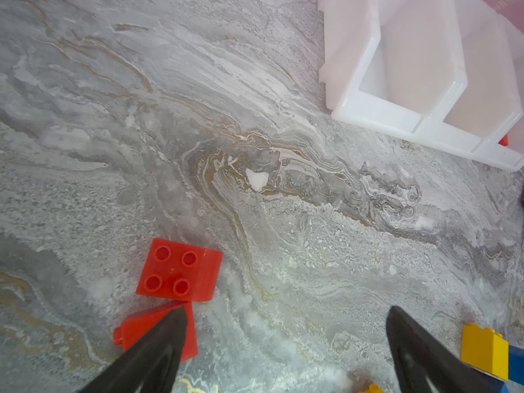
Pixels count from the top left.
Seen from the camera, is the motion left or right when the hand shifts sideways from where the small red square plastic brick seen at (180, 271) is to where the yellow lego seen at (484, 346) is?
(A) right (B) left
(A) right
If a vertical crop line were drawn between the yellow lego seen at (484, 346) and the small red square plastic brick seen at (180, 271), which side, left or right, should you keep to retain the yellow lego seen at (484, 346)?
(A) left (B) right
(B) right
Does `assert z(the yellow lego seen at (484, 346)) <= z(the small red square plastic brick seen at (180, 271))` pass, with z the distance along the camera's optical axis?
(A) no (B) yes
(A) no
